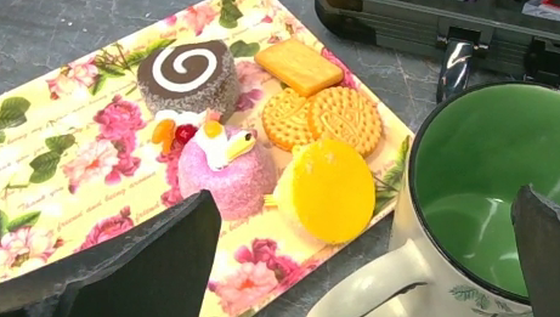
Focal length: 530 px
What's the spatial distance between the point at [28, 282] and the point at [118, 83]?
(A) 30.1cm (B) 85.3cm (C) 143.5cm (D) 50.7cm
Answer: (A) 30.1cm
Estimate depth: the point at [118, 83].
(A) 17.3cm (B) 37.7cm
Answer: (B) 37.7cm
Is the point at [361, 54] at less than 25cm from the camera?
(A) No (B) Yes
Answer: (A) No
